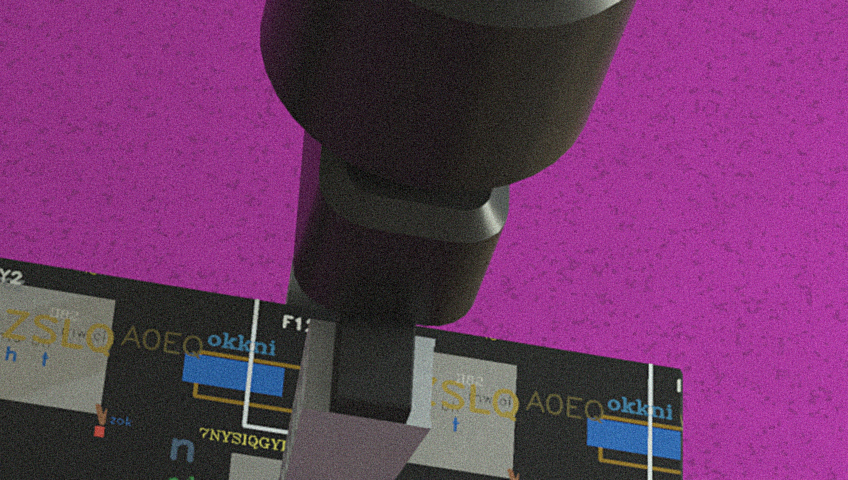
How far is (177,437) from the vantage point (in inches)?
24.37

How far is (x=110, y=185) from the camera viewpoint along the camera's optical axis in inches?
78.67

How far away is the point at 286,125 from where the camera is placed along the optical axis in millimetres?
2026

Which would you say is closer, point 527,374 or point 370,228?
point 370,228

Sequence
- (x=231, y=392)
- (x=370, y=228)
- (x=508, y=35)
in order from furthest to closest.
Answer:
(x=231, y=392), (x=370, y=228), (x=508, y=35)

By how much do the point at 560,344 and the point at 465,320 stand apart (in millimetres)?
67

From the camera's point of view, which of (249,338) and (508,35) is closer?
(508,35)

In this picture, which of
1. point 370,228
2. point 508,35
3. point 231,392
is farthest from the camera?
point 231,392

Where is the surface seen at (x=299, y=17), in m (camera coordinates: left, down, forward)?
(0.022, -0.040, 0.505)

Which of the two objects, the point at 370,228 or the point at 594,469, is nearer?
the point at 370,228

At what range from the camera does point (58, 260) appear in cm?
196.2

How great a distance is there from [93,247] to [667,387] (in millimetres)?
1345

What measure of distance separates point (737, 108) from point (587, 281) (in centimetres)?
18.6

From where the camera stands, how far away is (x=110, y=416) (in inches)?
24.35

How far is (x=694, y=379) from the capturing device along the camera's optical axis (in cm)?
189.8

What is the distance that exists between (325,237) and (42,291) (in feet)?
0.42

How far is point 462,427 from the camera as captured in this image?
63.6cm

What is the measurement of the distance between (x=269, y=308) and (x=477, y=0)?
0.18m

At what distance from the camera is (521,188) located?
6.531ft

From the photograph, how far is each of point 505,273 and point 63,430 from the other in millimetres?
1343

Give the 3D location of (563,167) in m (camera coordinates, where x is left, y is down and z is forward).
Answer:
(-0.098, -0.051, 2.001)

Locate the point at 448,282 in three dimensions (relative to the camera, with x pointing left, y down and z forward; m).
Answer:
(-0.005, 0.008, 0.530)

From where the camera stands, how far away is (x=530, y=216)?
6.486 ft
